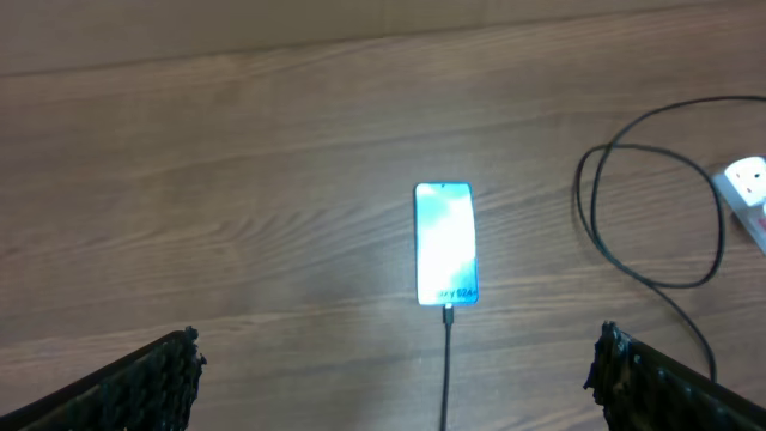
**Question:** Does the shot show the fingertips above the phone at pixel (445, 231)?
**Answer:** No.

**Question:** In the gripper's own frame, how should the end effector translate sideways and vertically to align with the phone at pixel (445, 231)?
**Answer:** 8.0 centimeters right and 16.7 centimeters down.

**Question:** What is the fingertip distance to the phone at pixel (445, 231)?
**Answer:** 41.7 centimeters.

